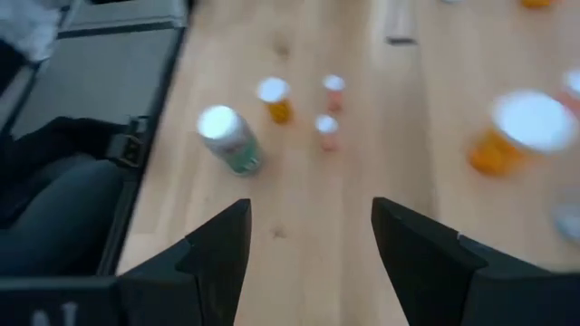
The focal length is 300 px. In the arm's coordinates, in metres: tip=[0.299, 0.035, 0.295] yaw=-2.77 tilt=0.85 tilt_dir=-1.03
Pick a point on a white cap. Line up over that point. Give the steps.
White cap: pixel (535, 120)
Where the gripper would land: (342, 284)
Error right in the image ≈ 0.145 m
Error up in the image ≈ 0.085 m
Image right, in the arm's axes = (cos(yaw), sin(yaw)) = (cos(-2.77), sin(-2.77)) = (-0.932, -0.363)
Image up, in the arm's axes = (-sin(yaw), cos(yaw)) = (0.363, -0.932)
Move = error right · image right + error up · image up = 0.145 · (-0.932, -0.363) + 0.085 · (0.363, -0.932) = (-0.104, -0.132) m
Goal = tip + move = (0.299, 0.035) + (-0.104, -0.132) = (0.195, -0.097) m
Length of the move = √((-0.104)² + (-0.132)²) = 0.168 m
Lined up before moving (within 0.02 m)? 0.168 ≥ 0.02, so no
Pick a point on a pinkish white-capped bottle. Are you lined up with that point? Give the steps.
Pinkish white-capped bottle: pixel (333, 82)
Where the gripper would land: (342, 284)
Error right in the image ≈ 0.009 m, after correcting for the viewing angle (in raw pixels, the point is left of the landing spot)
Error up in the image ≈ 0.266 m
Image right, in the arm's axes = (cos(yaw), sin(yaw)) = (cos(-2.77), sin(-2.77)) = (-0.932, -0.363)
Image up, in the arm's axes = (-sin(yaw), cos(yaw)) = (0.363, -0.932)
Move = error right · image right + error up · image up = 0.009 · (-0.932, -0.363) + 0.266 · (0.363, -0.932) = (0.088, -0.251) m
Goal = tip + move = (0.299, 0.035) + (0.088, -0.251) = (0.387, -0.216) m
Length of the move = √(0.088² + (-0.251)²) = 0.266 m
Lined up (within 0.02 m)? 0.266 ≥ 0.02, so no
